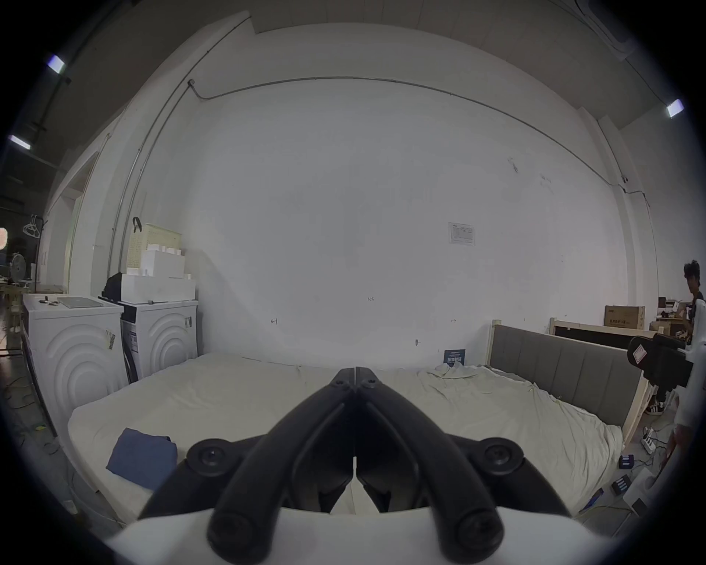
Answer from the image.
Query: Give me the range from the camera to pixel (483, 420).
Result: About 0.61 m.
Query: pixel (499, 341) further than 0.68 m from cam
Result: Yes.
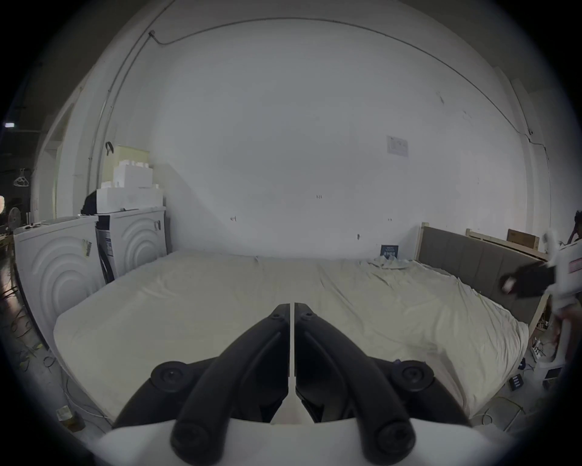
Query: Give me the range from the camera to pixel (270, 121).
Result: About 1.16 m.
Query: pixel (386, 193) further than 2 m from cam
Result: No.
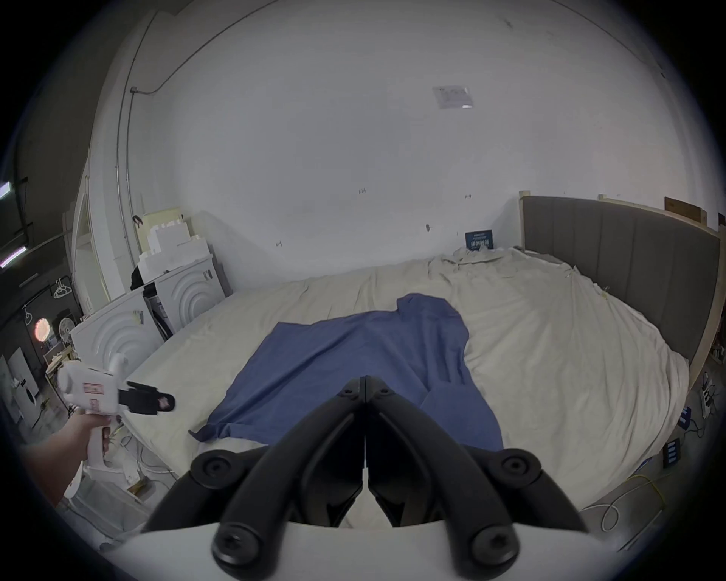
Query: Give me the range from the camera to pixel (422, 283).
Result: About 0.86 m.
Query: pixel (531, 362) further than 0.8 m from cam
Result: No.
